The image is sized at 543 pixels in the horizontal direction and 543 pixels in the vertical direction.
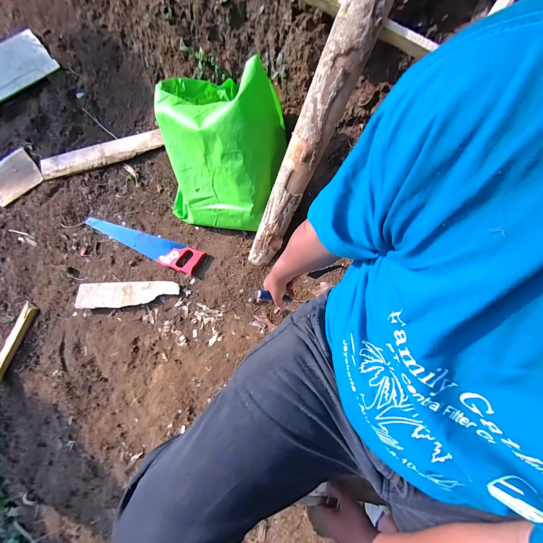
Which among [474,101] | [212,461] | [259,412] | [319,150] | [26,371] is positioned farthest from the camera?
[26,371]

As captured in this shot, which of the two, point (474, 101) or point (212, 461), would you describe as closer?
point (474, 101)

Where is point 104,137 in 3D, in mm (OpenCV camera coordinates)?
(-701, -562, 1050)

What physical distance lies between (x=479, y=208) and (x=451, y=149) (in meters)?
0.04

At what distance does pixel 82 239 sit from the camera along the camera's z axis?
925 mm

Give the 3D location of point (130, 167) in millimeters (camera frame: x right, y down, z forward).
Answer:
(-549, -404, 972)

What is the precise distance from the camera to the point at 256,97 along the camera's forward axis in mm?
588

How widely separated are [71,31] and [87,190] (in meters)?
0.92

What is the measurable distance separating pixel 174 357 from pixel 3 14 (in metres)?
1.99

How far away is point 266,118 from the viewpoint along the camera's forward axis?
2.018ft

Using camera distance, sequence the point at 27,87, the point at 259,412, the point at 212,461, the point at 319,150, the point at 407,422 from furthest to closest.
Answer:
the point at 27,87 → the point at 319,150 → the point at 259,412 → the point at 212,461 → the point at 407,422

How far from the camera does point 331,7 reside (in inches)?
19.91

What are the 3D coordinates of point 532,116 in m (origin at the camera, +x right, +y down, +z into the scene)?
(0.117, -0.070, 0.112)

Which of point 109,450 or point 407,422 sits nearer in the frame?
point 407,422

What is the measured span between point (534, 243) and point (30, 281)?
1.31m

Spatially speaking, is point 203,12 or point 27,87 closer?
point 203,12

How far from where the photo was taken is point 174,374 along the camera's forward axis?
0.79 meters

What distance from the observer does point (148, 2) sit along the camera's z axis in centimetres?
81.9

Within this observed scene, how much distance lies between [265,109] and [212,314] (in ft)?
1.97

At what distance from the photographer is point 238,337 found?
79.6cm

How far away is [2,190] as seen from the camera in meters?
1.01

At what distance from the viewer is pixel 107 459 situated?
821 millimetres

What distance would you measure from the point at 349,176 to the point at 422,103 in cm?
8.0
